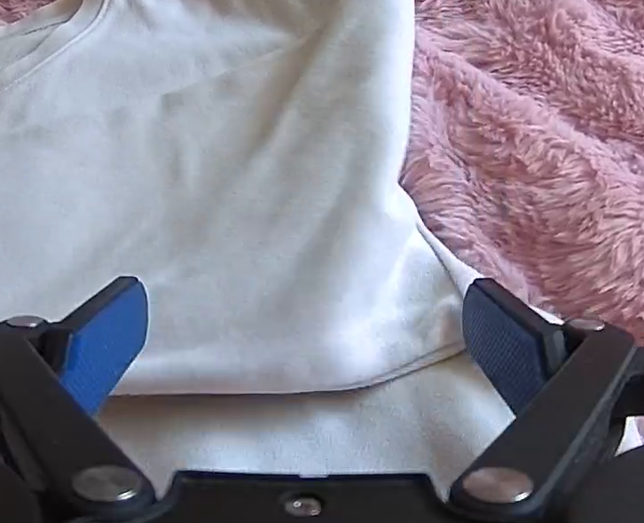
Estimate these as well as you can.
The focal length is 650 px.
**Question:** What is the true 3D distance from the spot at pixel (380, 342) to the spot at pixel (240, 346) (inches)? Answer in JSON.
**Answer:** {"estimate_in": 1.7}

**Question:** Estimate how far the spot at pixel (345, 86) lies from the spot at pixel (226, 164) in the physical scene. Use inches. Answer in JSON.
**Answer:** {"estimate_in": 2.4}

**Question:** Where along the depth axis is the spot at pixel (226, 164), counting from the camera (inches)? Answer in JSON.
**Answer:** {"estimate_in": 10.4}

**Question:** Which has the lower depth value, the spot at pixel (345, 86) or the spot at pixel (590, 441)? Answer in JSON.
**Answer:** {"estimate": "spot at pixel (590, 441)"}

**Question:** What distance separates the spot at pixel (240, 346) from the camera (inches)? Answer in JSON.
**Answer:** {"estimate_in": 7.9}

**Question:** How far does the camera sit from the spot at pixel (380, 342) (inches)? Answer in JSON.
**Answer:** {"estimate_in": 7.8}

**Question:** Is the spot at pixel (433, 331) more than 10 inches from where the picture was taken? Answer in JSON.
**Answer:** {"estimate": false}

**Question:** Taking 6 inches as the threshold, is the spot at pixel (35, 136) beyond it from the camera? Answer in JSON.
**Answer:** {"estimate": true}

